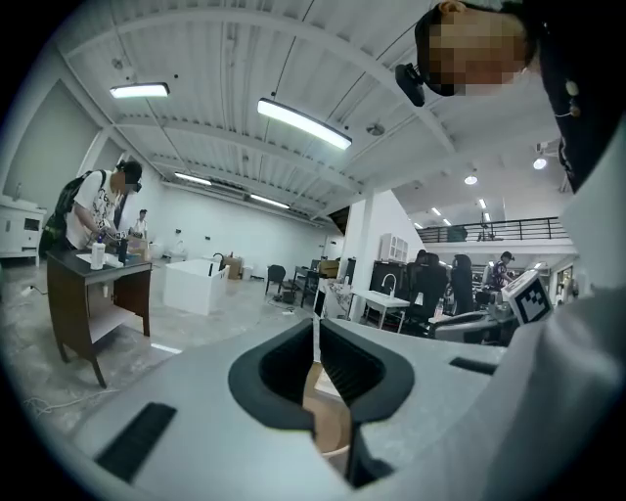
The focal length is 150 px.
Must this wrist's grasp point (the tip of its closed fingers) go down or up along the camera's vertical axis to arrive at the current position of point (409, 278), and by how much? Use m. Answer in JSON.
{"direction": "down", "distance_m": 0.362}

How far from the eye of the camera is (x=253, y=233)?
4.717 m

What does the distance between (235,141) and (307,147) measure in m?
1.191

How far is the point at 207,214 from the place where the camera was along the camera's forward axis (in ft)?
13.428

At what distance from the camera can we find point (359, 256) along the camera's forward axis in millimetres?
2502

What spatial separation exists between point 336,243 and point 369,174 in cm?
279.7

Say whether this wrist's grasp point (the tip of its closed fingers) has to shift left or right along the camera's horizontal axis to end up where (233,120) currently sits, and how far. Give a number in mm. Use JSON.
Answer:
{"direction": "left", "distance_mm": 1223}

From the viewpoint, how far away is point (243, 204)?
4.519m

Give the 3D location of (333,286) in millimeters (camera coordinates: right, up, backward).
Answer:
(302, -611, -2318)

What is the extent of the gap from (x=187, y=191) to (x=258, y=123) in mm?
3865

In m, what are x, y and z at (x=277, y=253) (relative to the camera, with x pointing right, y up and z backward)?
(-1.282, -0.197, -5.027)

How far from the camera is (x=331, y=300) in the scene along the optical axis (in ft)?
7.512

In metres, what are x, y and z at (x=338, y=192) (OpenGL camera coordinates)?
(0.615, 1.399, -3.524)

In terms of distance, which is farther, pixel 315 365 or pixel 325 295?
pixel 325 295

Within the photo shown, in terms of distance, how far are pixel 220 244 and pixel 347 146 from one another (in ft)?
14.775

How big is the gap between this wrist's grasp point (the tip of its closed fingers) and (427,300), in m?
2.042

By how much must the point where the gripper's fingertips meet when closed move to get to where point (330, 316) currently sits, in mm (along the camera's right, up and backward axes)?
(250, -1059, -2155)

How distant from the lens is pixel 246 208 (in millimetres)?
4615

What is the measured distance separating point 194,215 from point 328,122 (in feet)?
15.363

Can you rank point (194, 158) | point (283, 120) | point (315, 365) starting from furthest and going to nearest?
point (194, 158) → point (283, 120) → point (315, 365)

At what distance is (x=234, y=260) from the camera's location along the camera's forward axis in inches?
159.37

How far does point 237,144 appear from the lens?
1946mm

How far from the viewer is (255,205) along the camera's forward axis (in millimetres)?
4569

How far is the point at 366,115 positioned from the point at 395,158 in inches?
35.12

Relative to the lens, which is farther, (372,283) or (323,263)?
(323,263)

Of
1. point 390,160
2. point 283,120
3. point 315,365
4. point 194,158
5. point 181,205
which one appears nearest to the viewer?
point 315,365

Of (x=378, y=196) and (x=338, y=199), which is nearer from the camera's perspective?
(x=378, y=196)
